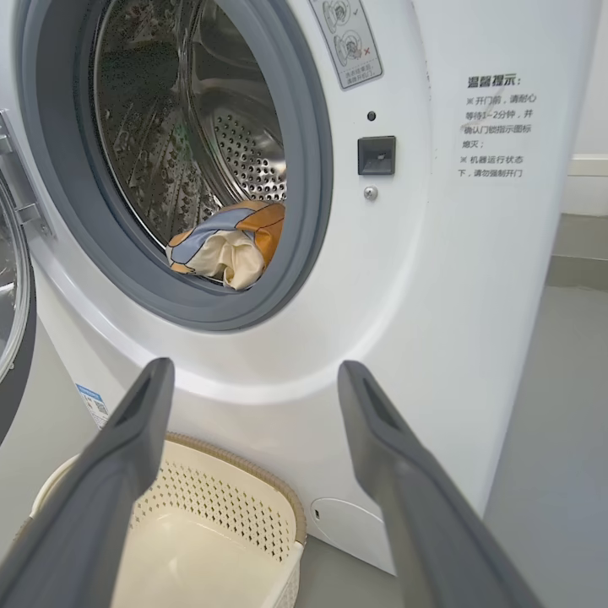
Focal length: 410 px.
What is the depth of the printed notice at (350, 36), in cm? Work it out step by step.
Physical size ≈ 2.3 cm
Edges: (326, 45), (370, 29)
Size in pixels = √((370 − 326)² + (45 − 29)²) = 47 px
Distance from the camera = focal length × physical size / size in pixels = 410 × 2.3 / 47 = 20.1 cm
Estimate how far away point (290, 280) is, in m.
0.31
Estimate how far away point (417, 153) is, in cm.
21.5
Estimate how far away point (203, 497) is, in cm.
50.1
